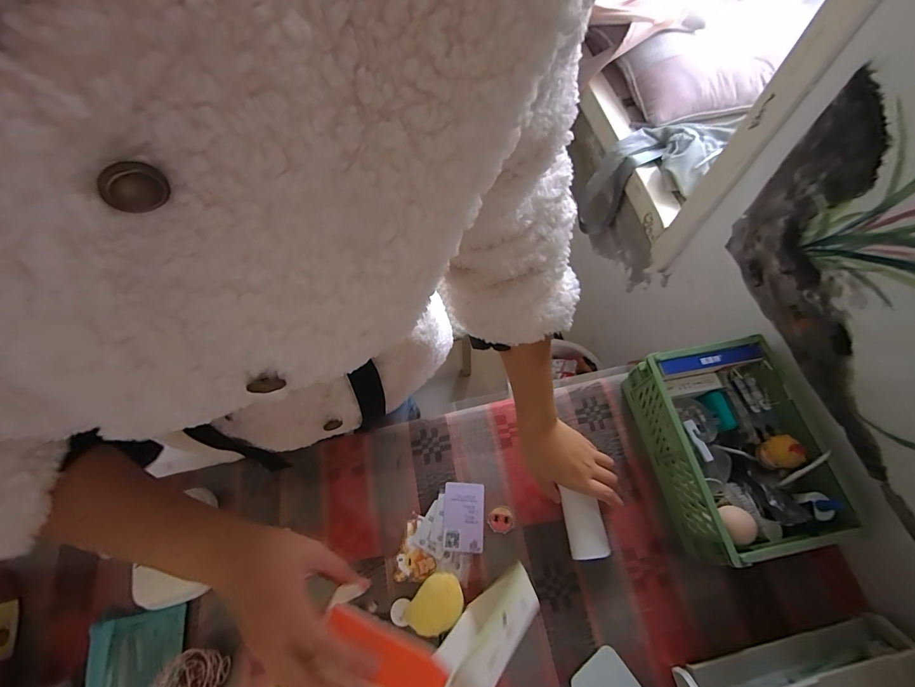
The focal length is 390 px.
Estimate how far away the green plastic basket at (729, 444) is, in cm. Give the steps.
Edge pixels: (698, 346), (780, 558)
Actual size ~ 30.1 cm
Size in pixels = sqrt((780 - 698)**2 + (558 - 346)**2) = 227 px
Distance from the camera = focal length * actual size / size in pixels = 390 * 30.1 / 227 = 51.7 cm
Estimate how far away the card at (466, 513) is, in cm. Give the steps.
Edge pixels: (464, 482), (462, 554)
Actual size ~ 9.6 cm
Size in pixels = sqrt((464 - 462)**2 + (554 - 482)**2) = 72 px
Distance from the camera = focal length * actual size / size in pixels = 390 * 9.6 / 72 = 52.0 cm
